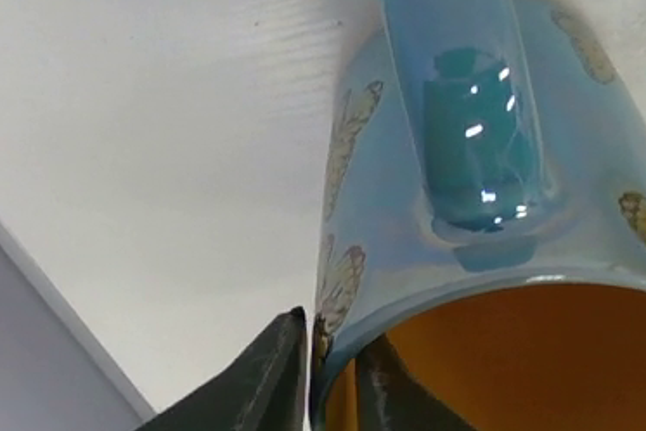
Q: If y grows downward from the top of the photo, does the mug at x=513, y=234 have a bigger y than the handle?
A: Yes
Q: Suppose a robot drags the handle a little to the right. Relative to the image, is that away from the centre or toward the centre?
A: Away from the centre
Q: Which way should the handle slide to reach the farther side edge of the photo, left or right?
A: Left
